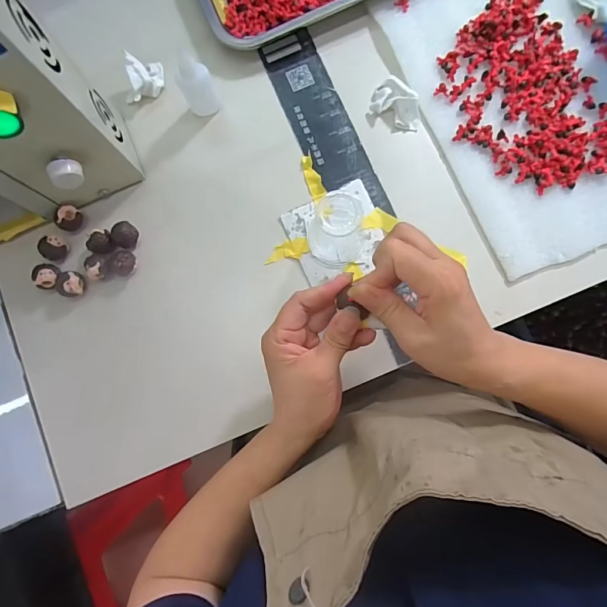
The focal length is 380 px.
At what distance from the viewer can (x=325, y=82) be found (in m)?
0.406

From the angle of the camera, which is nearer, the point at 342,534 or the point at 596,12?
the point at 342,534

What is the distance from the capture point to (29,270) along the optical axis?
377 mm

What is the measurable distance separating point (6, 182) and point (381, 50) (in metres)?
0.383

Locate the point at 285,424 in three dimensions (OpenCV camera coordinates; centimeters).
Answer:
(-1.4, 9.1, 28.8)

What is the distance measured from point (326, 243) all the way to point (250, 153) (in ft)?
0.427

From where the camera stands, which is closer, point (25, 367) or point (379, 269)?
point (379, 269)

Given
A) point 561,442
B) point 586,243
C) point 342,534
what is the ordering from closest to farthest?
point 342,534
point 561,442
point 586,243

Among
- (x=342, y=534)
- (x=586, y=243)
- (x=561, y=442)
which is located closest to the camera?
(x=342, y=534)

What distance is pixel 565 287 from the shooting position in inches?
14.25

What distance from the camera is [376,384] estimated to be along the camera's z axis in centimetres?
42.7

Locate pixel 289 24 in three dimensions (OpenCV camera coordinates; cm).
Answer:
(-1.5, -29.1, 39.9)

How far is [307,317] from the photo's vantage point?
0.290 metres

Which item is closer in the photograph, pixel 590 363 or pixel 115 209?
pixel 590 363

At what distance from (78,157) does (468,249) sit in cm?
37.8

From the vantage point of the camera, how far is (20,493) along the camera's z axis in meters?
0.357

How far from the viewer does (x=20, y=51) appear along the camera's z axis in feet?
0.791

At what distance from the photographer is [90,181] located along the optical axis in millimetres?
380

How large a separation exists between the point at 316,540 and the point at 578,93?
18.23 inches

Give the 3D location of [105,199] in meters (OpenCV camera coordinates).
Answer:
(-0.205, -0.108, 0.396)

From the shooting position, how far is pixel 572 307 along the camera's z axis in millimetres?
916

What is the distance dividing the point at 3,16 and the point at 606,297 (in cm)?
114.5

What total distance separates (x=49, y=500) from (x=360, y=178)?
42.8 cm
